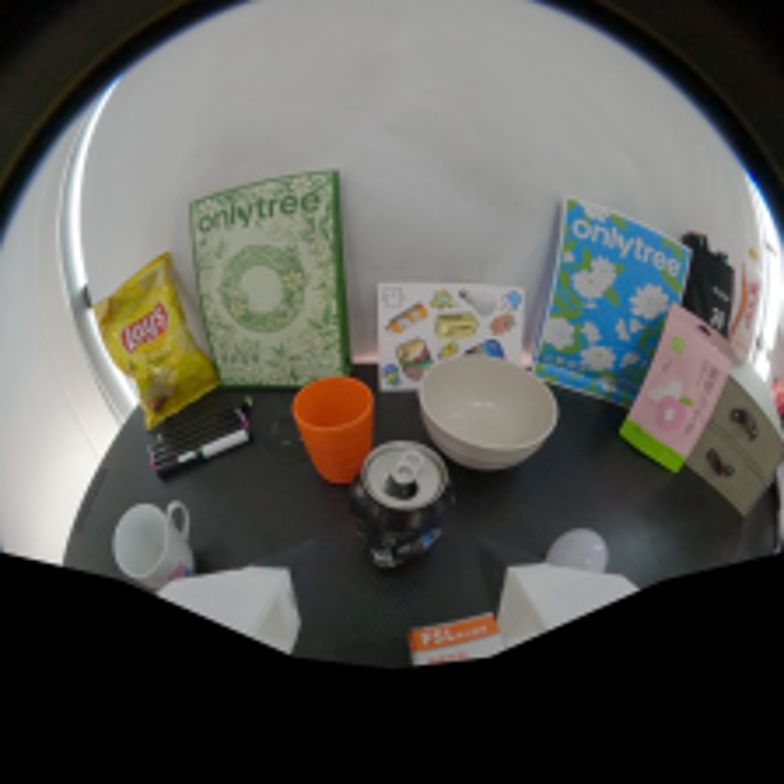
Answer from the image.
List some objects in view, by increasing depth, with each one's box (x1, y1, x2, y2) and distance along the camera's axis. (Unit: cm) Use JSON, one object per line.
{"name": "orange and white box", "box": [410, 612, 504, 665], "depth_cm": 13.8}
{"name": "white light bulb", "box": [546, 528, 609, 574], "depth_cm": 17.3}
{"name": "black soda can", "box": [350, 441, 455, 567], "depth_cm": 18.5}
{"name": "blue floral book", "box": [532, 200, 690, 406], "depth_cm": 29.9}
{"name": "orange cup", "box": [290, 378, 374, 483], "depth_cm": 32.0}
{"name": "yellow chip bag", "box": [94, 252, 217, 430], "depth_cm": 32.0}
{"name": "green onlytree book", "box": [189, 172, 350, 388], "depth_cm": 32.3}
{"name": "marker pen set", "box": [147, 399, 252, 476], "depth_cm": 34.3}
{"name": "beige bowl", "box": [420, 357, 560, 469], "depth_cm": 37.4}
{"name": "white sticker sheet", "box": [378, 284, 525, 392], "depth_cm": 39.6}

